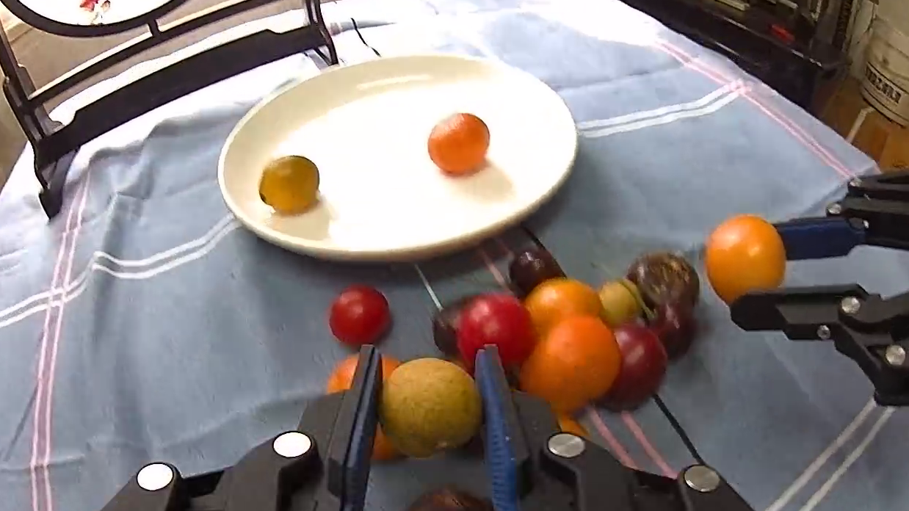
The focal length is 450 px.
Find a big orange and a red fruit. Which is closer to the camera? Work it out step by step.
Big orange: at (573, 364), depth ~ 15.8 cm
Red fruit: at (361, 318), depth ~ 21.7 cm
Comparison: 15.8 < 21.7
Answer: big orange
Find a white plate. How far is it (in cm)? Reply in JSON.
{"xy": [366, 119], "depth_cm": 37.0}
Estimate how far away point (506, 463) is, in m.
0.076
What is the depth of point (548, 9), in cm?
56.1
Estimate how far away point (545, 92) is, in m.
0.333
